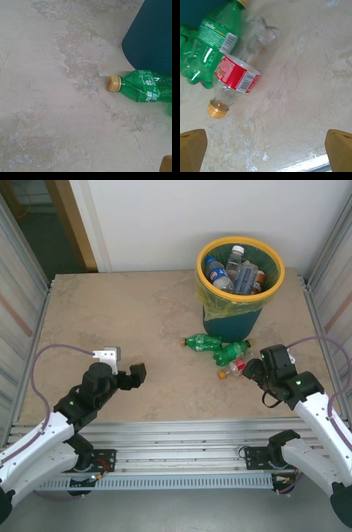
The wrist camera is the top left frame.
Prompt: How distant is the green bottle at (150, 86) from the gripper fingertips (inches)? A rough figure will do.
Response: 12 inches

